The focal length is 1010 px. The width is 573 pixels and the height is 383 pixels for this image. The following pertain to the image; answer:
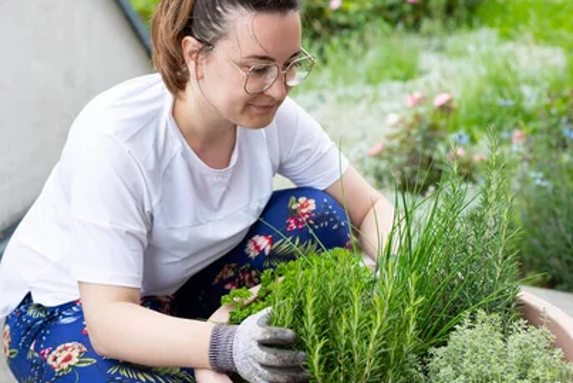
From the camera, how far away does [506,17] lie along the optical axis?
17.4 feet

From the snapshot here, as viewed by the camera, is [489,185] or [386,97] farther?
[386,97]

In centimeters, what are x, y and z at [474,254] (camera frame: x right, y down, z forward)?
(34, 11, 180)

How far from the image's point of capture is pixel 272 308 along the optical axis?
1.76 m

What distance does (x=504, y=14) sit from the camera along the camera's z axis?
17.6ft

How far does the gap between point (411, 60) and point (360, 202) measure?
8.28 ft

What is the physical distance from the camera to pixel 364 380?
161cm

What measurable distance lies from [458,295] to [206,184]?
2.06 ft

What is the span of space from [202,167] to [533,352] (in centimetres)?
83

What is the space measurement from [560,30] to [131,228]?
3349 millimetres

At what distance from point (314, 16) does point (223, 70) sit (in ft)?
11.8

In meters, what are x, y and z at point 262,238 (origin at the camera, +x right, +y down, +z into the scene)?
(-0.06, 0.11, 2.32)

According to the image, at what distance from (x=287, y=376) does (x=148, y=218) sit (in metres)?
0.55

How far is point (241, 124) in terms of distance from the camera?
2004 mm

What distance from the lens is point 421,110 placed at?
164 inches

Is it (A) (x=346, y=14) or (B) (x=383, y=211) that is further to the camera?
(A) (x=346, y=14)

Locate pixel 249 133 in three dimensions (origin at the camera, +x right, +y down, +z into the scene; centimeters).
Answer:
(-8, -13, 225)

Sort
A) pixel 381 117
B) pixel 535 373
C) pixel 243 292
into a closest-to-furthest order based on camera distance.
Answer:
pixel 535 373 → pixel 243 292 → pixel 381 117

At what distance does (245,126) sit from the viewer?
2.00 metres

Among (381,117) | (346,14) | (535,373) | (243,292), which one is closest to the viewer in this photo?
(535,373)

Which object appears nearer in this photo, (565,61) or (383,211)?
(383,211)

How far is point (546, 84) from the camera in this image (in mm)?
4198

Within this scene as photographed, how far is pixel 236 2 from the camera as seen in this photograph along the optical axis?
75.4 inches
